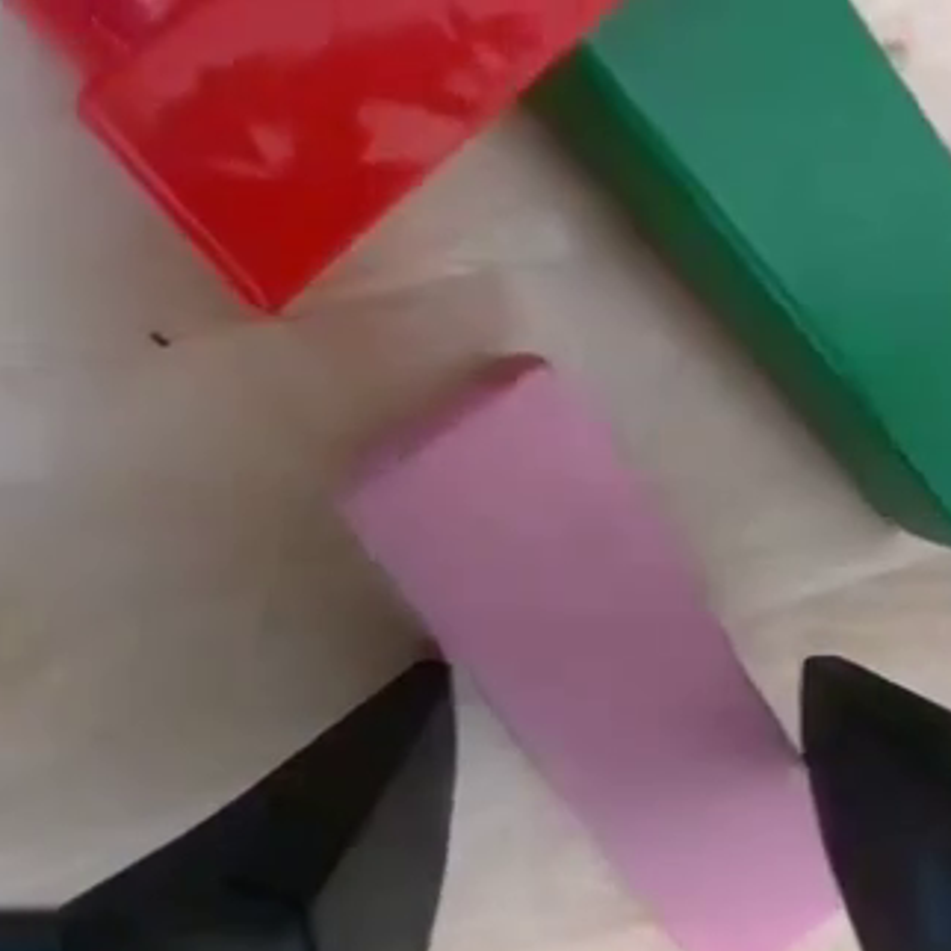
**If a scanner swept across the photo starting from its left edge, which would it reach first, the green bar seen at x=810, y=258 or the pink bar seen at x=586, y=668?**
The pink bar

**After swapping the positions of the green bar seen at x=810, y=258 and the pink bar seen at x=586, y=668 in an editor, which side of the green bar seen at x=810, y=258 is the pink bar seen at x=586, y=668 on, left or right?**
Right

**Reading the image from its top edge downward, does the pink bar seen at x=586, y=668 come before the green bar seen at x=810, y=258?**
No

